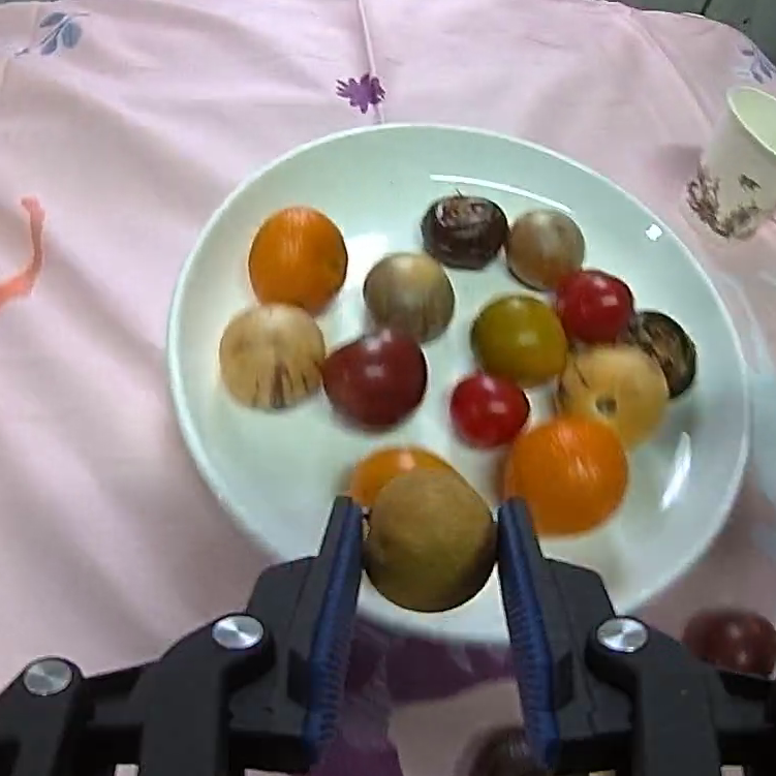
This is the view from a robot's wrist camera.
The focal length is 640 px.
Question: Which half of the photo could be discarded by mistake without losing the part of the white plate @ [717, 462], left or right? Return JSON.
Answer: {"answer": "left"}

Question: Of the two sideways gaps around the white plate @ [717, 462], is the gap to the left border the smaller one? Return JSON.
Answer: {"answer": "no"}

